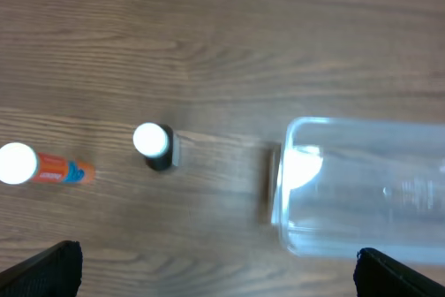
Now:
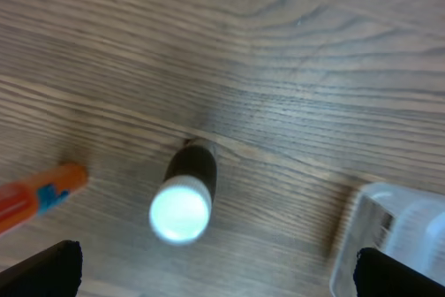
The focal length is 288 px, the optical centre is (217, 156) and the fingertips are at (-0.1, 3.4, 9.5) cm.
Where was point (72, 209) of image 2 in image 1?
[85, 196]
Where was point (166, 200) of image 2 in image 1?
[142, 132]
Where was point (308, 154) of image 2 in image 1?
[237, 133]
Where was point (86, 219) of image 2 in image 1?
[95, 201]
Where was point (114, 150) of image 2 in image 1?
[112, 150]
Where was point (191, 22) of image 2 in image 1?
[152, 67]
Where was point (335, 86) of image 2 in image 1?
[244, 89]
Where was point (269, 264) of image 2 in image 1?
[227, 214]
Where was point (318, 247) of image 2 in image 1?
[258, 196]
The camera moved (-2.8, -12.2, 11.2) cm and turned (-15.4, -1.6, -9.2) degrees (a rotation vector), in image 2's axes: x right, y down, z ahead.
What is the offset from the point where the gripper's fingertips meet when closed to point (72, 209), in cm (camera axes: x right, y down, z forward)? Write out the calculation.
Same point in image 1: (85, 196)
Lens distortion: small
With the camera's turn undone = (85, 196) rotated by (15.4, 1.6, 9.2) degrees = (95, 97)
Shift in y = 97 - 209 = -112 px
Pixels from centre = 97 - 156 = -59 px
Depth = (focal length * move down - pixels from centre * move ahead) / shift = (288 * (-12.2) - (-59) * 11.2) / (-112) = (-3513.6 - (-660.8)) / (-112) = -2852.8 / (-112) = 25.5 cm
Right of the camera = (x - centre x) * depth / focal length = (72 - 217) * 25.5 / 288 = -12.8 cm
Down from the camera = (y - centre y) * depth / focal length = (209 - 156) * 25.5 / 288 = 4.7 cm
From the fingertips = (right, down, depth) - fingertips = (-12.8, 4.7, 25.5) - (-0.1, 3.4, 9.5) = (-12.7, 1.3, 16.0) cm
Between the fingers? no
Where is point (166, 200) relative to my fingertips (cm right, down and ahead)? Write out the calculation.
Same point in image 1: (142, 132)
Lens distortion: small
With the camera's turn undone = (142, 132) rotated by (15.4, 1.6, 9.2) degrees = (157, 39)
Shift in y = 39 - 200 = -161 px
Pixels from centre = 39 - 156 = -117 px
Depth = (focal length * move down - pixels from centre * move ahead) / shift = (288 * (-12.2) - (-117) * 11.2) / (-161) = (-3513.6 - (-1310.4)) / (-161) = -2203.2 / (-161) = 13.7 cm
Right of the camera = (x - centre x) * depth / focal length = (166 - 217) * 13.7 / 288 = -2.4 cm
Down from the camera = (y - centre y) * depth / focal length = (200 - 156) * 13.7 / 288 = 2.1 cm
From the fingertips = (right, down, depth) - fingertips = (-2.4, 2.1, 13.7) - (-0.1, 3.4, 9.5) = (-2.3, -1.3, 4.2) cm
Between the fingers? no
